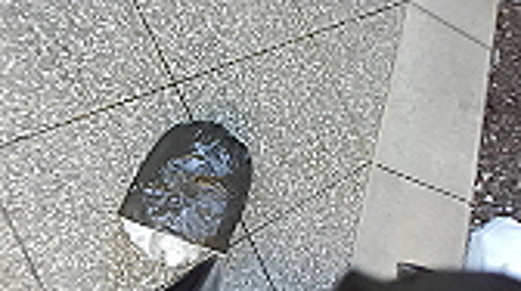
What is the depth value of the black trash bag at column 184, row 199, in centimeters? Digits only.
73.1
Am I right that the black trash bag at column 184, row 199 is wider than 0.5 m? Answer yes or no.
No
